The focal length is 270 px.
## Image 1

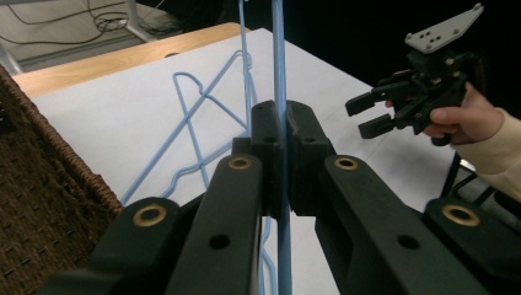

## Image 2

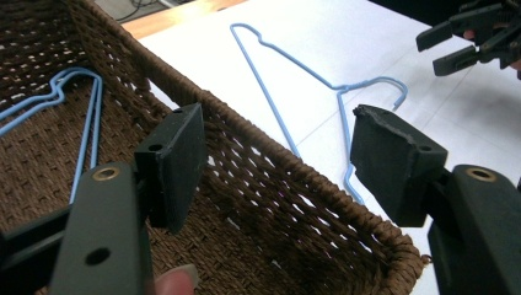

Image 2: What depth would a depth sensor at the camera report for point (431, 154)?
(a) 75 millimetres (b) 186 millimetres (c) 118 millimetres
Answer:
a
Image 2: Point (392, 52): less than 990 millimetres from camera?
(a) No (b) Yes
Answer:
b
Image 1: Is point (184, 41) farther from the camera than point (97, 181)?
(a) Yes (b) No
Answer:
a
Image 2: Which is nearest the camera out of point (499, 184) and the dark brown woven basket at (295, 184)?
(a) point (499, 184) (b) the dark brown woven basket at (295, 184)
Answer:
a
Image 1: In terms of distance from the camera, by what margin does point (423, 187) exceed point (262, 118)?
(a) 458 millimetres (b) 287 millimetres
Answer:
b
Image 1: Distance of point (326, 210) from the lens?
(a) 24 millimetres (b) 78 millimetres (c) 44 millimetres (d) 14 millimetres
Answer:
b
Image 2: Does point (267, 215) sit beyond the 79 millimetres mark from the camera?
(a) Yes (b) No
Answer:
a
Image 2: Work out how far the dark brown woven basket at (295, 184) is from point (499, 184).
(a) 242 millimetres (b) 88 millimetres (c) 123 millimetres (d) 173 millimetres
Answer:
b
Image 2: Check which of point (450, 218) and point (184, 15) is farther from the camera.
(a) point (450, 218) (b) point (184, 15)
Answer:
b
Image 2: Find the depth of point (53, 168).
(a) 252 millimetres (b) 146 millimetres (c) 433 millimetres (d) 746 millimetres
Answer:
a
